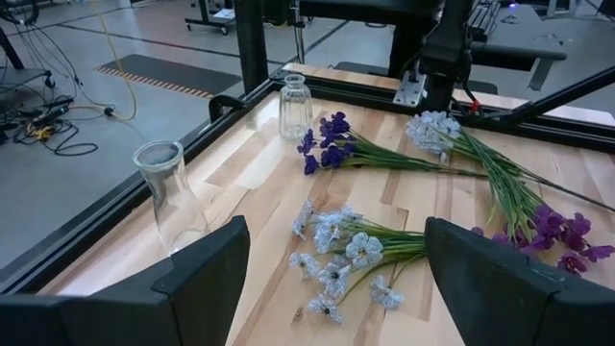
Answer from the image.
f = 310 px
Left/right offset of the dark blue flower at (312,164) with respect to the end effector (m)? -> 0.008 to the left
how far till the fingertips are even with the dark blue flower at (312,164)
(Unit: m) Just the number. -> 0.381
